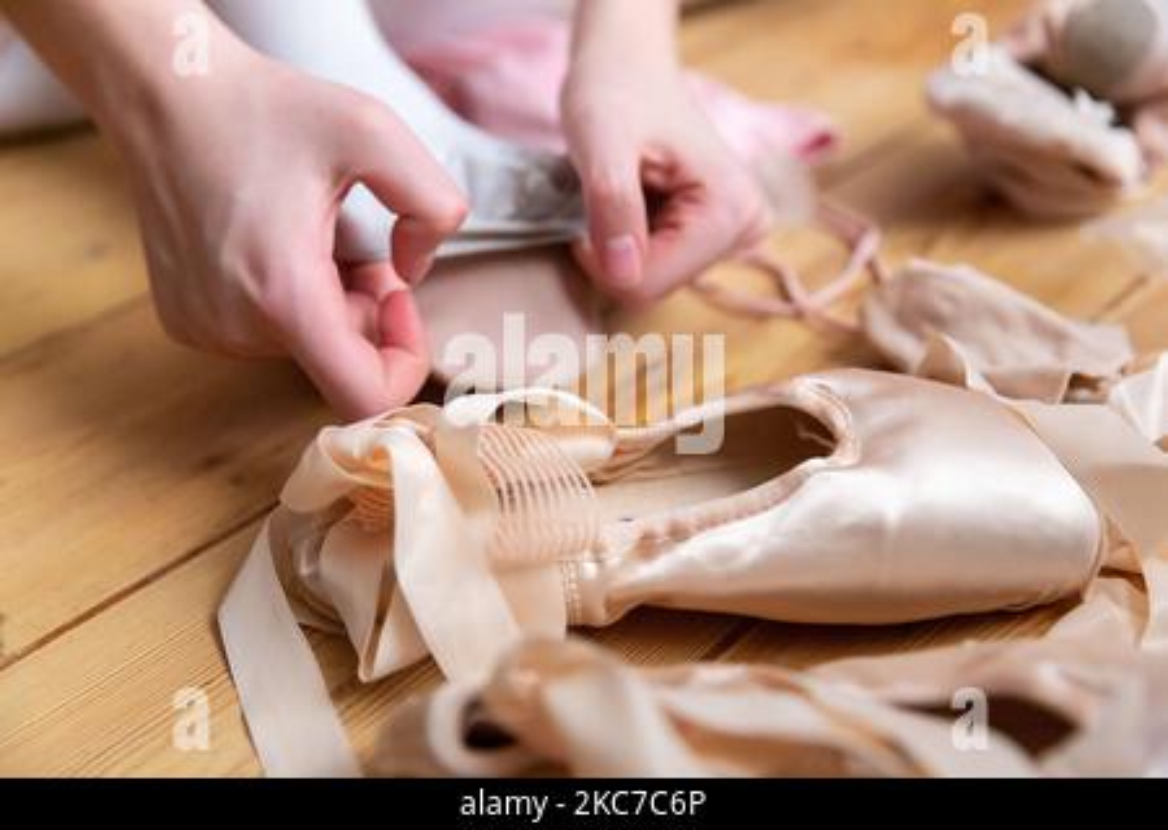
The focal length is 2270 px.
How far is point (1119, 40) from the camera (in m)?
0.799
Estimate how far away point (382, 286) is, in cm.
67.5
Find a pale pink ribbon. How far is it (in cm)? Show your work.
Pixel: (359, 571)
Endpoints: (255, 748), (530, 390)
Span in pixels = sqrt((530 - 255)^2 + (748 - 390)^2) = 451 px
Real span: about 11.5 cm
Distance from the camera = focal length * real span / span in pixels = 2270 * 11.5 / 451 = 57.9 cm
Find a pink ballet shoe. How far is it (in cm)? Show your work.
Pixel: (642, 527)
Endpoints: (229, 597), (1070, 473)
Span in pixels = sqrt((1070 - 229)^2 + (597 - 473)^2) = 850 px
Real span: about 22.0 cm
Distance from the camera = focal length * real span / span in pixels = 2270 * 22.0 / 850 = 58.8 cm
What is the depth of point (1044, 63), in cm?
82.9
